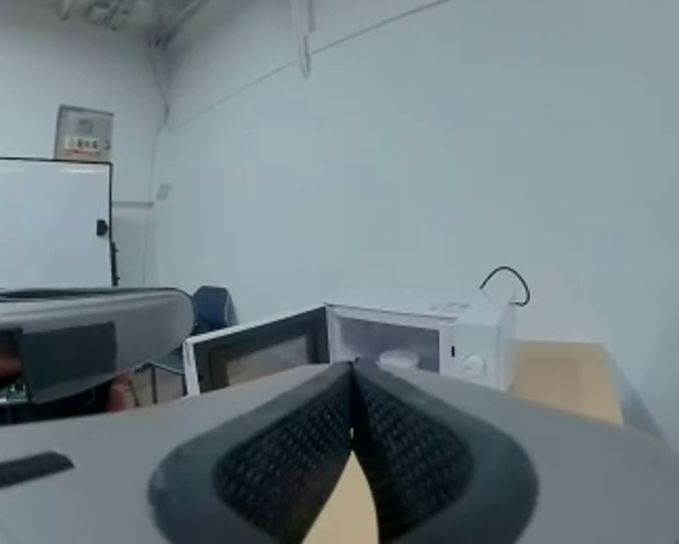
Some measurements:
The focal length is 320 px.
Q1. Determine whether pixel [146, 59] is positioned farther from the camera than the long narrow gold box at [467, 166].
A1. I'd need a view that shows the long narrow gold box, and this one doesn't.

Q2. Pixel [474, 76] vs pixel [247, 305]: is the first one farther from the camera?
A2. no

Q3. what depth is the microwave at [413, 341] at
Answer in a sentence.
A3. Looking through the camera, the microwave at [413, 341] is about 71cm away.

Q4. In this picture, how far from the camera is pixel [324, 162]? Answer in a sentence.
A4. The camera sees pixel [324, 162] at a depth of 135cm.

